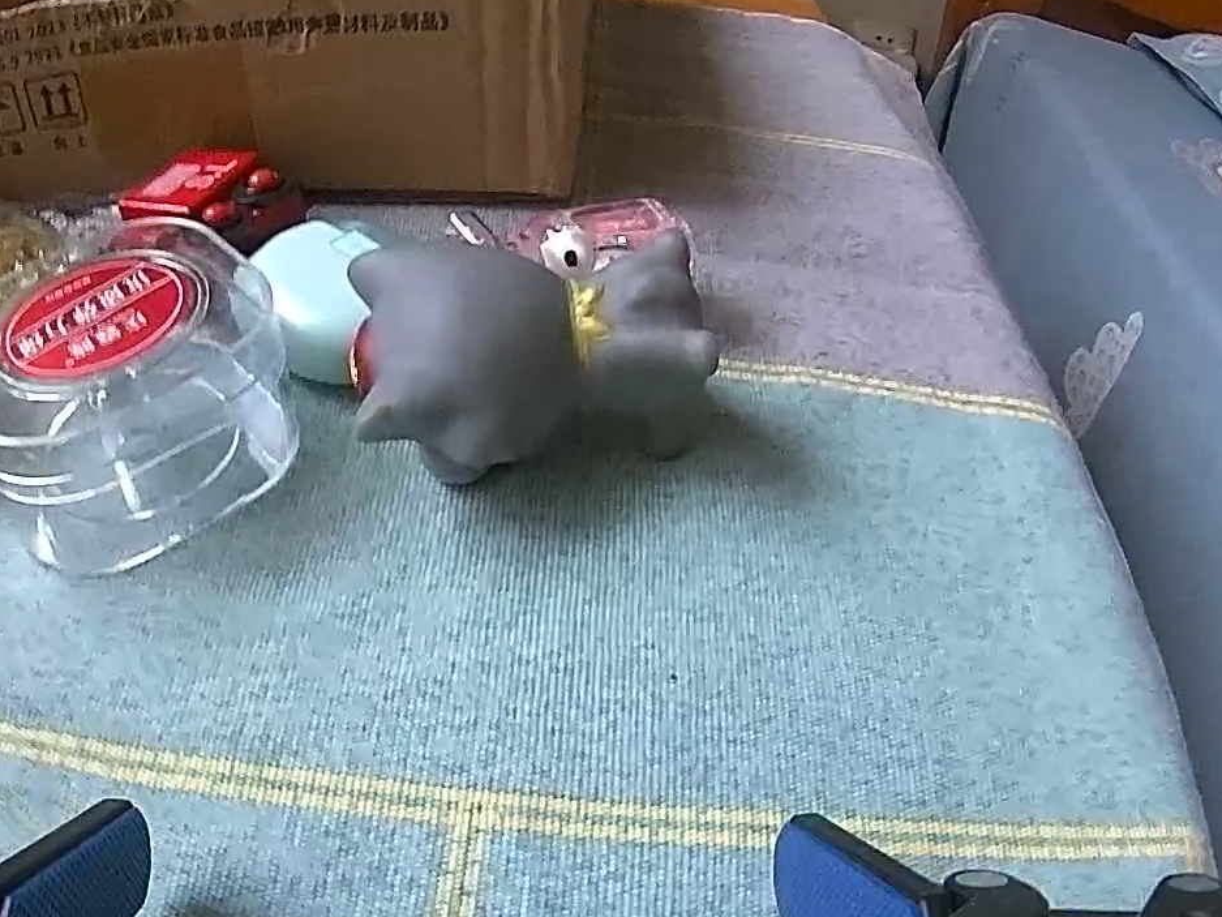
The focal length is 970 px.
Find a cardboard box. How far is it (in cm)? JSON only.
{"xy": [385, 29], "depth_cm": 23.8}
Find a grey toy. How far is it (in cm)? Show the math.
Location: (480, 346)
Opposite edges: (355, 366), (719, 348)
Size in the image = sqrt((719 - 355)^2 + (366 - 348)^2) = 364 px
Actual size ≈ 7.3 cm
Distance from the camera = focal length * actual size / size in the image = 970 * 7.3 / 364 = 19.5 cm
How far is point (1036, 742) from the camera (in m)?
0.168
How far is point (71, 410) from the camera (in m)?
0.176
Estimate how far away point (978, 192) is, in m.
0.836
